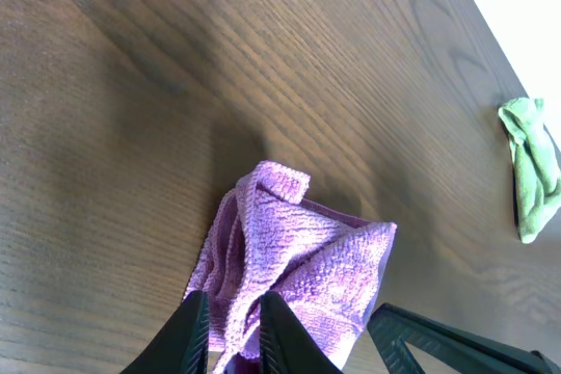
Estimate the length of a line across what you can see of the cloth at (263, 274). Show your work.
Physical span ≈ 10.6 cm
Edges: (202, 249), (368, 318)
Span in the image = √((368 − 202)² + (318 − 249)²) = 180 px
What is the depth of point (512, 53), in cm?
53.0
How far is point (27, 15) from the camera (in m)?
0.16
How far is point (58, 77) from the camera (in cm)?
16.8
